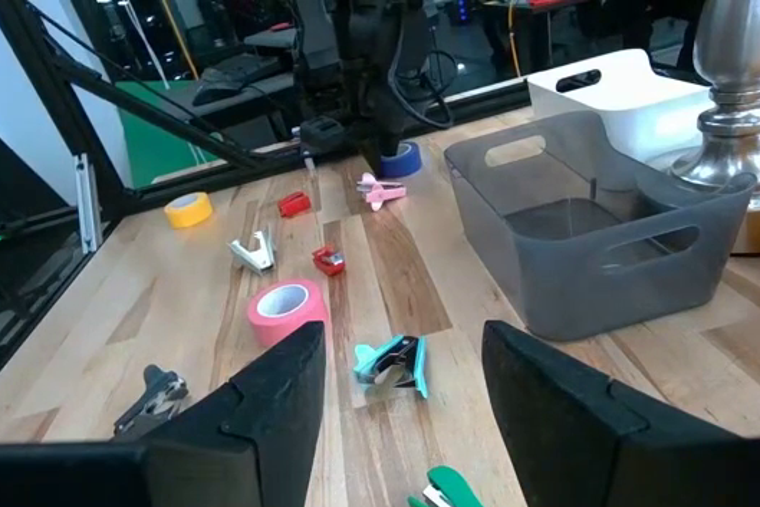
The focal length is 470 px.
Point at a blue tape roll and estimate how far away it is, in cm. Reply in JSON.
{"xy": [401, 165], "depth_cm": 59.5}
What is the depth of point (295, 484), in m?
0.079
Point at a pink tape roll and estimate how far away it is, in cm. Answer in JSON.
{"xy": [289, 306], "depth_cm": 38.4}
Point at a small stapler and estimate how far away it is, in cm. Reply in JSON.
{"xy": [401, 352], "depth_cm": 30.6}
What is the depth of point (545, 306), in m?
0.284
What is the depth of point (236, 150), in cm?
72.1
